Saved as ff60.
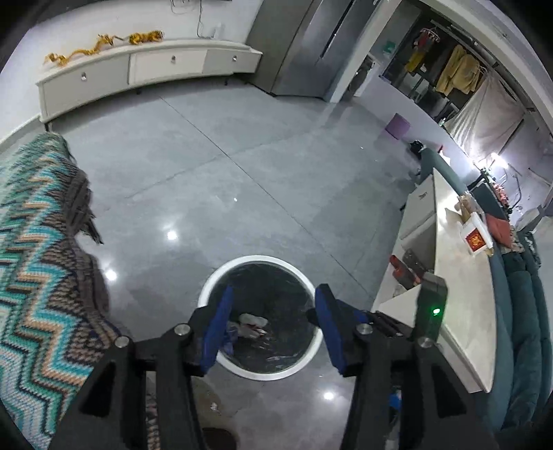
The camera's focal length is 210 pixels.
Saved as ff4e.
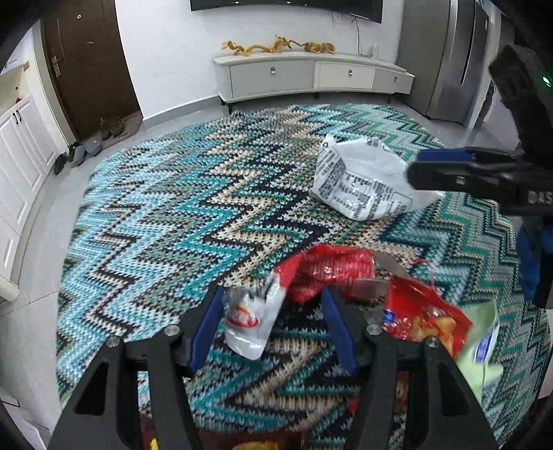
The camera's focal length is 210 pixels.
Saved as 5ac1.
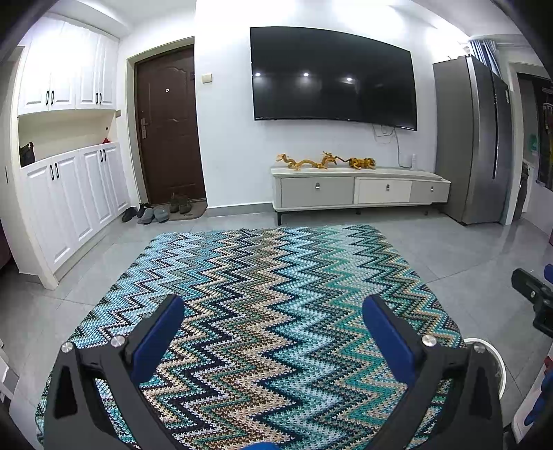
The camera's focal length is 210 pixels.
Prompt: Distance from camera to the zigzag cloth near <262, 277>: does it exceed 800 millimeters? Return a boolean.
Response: False

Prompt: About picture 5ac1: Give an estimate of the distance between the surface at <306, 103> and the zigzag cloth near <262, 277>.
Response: Estimated: 1600 millimeters.

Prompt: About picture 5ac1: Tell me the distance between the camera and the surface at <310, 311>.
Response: Approximately 287 millimeters.

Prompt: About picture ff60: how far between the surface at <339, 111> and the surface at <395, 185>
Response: Approximately 1295 millimeters.

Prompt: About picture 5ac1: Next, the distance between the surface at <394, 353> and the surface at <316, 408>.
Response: Just about 155 millimeters.

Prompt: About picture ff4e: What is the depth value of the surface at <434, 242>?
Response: Maybe 163 millimeters.

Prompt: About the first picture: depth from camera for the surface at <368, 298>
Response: 825 millimeters or so.

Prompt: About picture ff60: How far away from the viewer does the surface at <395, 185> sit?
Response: Somewhere near 1601 millimeters.

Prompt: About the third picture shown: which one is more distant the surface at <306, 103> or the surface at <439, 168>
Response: That's the surface at <439, 168>.

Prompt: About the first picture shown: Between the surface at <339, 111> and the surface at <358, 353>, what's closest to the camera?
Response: The surface at <358, 353> is closer.

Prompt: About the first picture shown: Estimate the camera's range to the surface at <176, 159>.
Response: Maybe 860 millimeters.

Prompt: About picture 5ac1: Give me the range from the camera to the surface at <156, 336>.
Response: It's roughly 72 millimeters from the lens.

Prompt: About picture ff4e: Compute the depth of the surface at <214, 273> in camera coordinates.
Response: About 154 millimeters.

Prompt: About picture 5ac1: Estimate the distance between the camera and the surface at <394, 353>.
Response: Roughly 68 millimeters from the viewpoint.

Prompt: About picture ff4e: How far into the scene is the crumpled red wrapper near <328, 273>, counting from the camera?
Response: It's roughly 126 millimeters from the lens.

